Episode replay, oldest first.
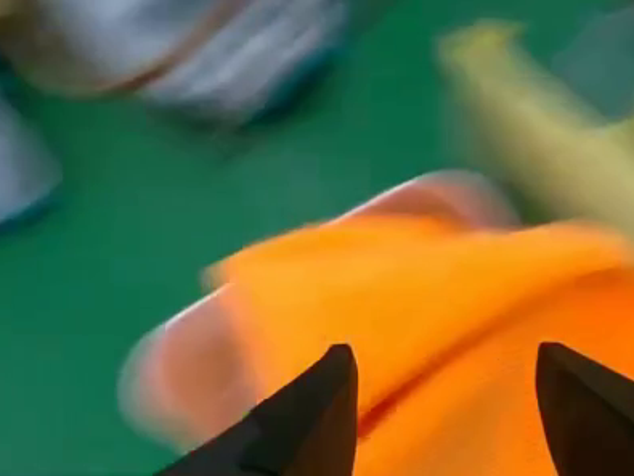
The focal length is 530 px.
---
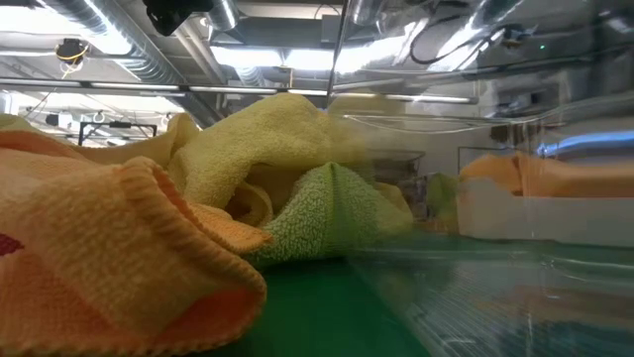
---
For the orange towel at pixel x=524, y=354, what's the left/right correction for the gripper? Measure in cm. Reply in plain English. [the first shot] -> Measured sideways from the fingers, the position of the orange towel at pixel x=524, y=354 is 2.9 cm to the right.
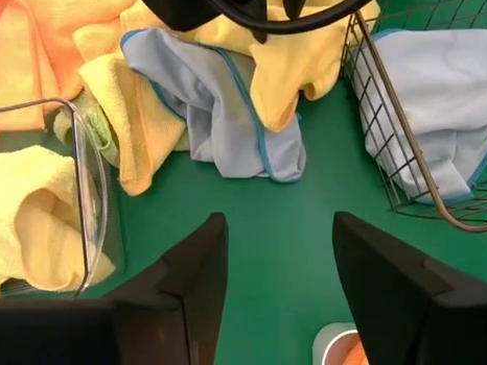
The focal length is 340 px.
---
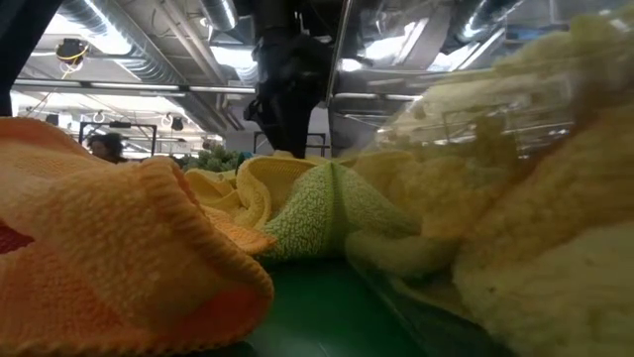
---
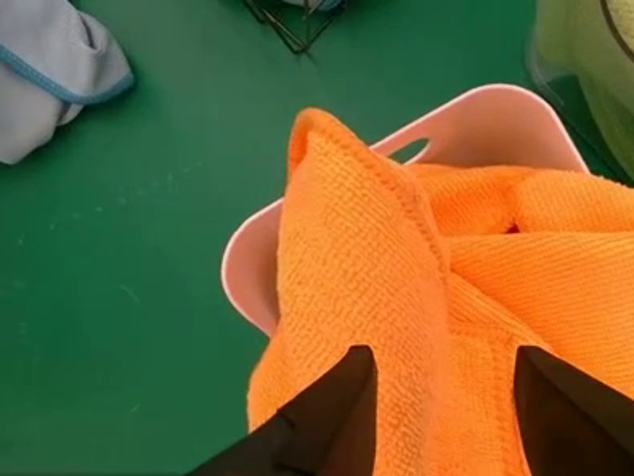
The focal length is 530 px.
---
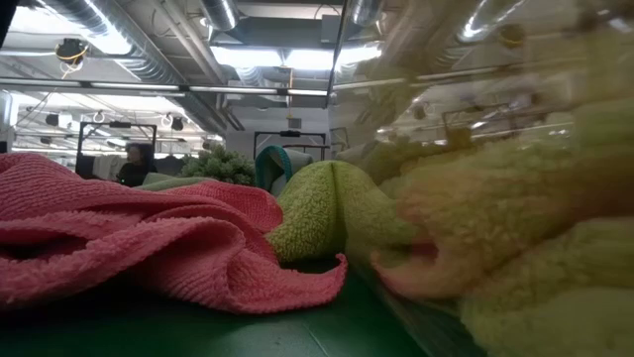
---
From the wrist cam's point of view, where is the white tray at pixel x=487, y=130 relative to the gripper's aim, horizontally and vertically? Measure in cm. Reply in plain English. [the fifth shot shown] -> In the wrist camera view, aligning the jaws with the white tray at pixel x=487, y=130 takes a move of 2.5 cm to the right and 4.2 cm up.
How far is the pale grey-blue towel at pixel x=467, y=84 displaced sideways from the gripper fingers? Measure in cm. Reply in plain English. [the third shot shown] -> Taken left-right from the claw, the pale grey-blue towel at pixel x=467, y=84 is located 20.0 cm to the right.
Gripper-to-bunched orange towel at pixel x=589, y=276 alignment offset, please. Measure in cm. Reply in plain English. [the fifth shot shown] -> To point right at the bunched orange towel at pixel x=589, y=276, I need to shift 5.1 cm to the right and 0.2 cm up.
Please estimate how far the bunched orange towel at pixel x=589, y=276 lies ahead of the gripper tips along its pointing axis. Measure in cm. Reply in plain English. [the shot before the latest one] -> Projected onto the approach axis, the distance from the fingertips to the bunched orange towel at pixel x=589, y=276 comes to 6.2 cm.
